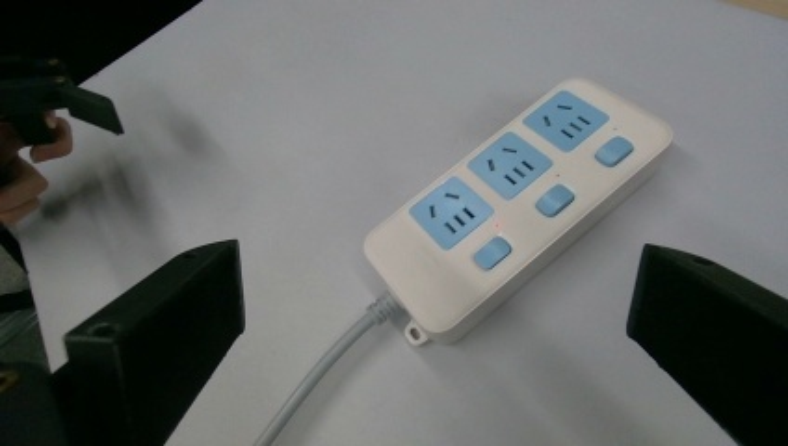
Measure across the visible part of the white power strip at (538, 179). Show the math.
Actual size: about 16.6 cm
Opposite edges: (397, 300), (629, 103)
Apparent size = sqrt((629 - 397)^2 + (300 - 103)^2) = 304 px
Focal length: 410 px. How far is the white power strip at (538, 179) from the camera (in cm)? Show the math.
Distance = focal length * actual size / apparent size = 410 * 16.6 / 304 = 22.4 cm
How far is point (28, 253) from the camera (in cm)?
34.0
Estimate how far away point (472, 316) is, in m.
0.196
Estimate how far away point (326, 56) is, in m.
0.356
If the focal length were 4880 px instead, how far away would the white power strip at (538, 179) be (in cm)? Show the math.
Distance = focal length * actual size / apparent size = 4880 * 16.6 / 304 = 266.5 cm
